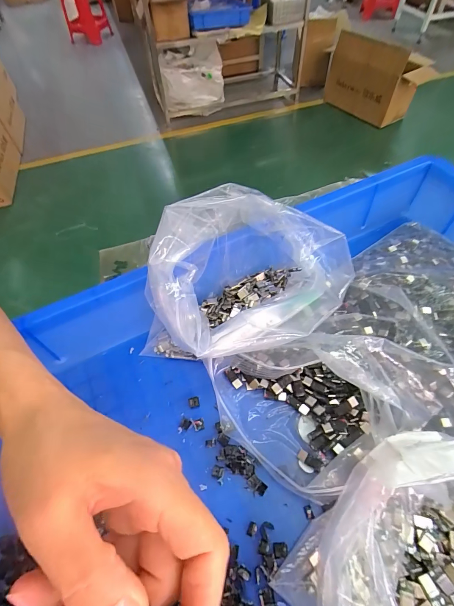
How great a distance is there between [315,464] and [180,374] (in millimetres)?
140

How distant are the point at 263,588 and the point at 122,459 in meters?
0.159

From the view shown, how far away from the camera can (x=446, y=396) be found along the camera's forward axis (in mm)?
258

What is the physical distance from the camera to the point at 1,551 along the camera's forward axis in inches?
8.98

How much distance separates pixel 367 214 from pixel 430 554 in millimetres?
321

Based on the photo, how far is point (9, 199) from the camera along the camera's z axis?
5.994 feet

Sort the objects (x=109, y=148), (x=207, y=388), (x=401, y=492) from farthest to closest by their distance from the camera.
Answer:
(x=109, y=148)
(x=207, y=388)
(x=401, y=492)

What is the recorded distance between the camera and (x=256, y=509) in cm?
23.6

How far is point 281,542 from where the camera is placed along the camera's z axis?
8.73 inches

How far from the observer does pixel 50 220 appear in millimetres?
1851

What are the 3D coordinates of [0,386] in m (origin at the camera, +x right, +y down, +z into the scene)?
(-0.120, 0.044, 0.165)

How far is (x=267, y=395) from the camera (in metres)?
0.281

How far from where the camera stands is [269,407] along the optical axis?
0.277 meters

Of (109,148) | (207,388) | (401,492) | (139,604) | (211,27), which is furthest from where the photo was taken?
(109,148)

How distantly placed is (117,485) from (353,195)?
332 millimetres

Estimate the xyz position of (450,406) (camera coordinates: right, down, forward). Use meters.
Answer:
(0.182, 0.084, 0.255)

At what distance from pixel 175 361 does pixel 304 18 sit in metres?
2.697

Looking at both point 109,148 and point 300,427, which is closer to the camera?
point 300,427

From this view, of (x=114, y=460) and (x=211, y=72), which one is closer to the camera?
(x=114, y=460)

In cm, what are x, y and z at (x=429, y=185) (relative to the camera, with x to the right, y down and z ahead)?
(24.4, -14.2, 37.8)

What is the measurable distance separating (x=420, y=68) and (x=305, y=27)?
84.9 centimetres

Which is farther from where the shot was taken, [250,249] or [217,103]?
[217,103]

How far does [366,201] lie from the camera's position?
0.353m
